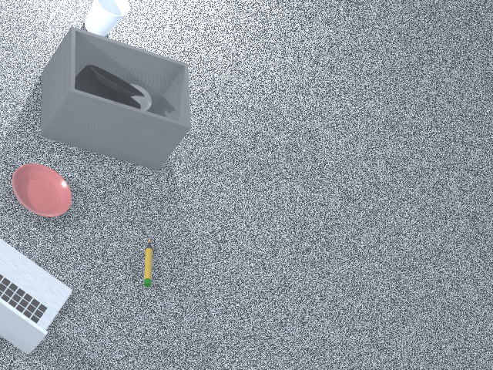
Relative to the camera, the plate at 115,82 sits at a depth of 422 cm.
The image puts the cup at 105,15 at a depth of 437 cm.
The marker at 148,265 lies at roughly 405 cm from the camera.
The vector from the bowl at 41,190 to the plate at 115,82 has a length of 34 cm.
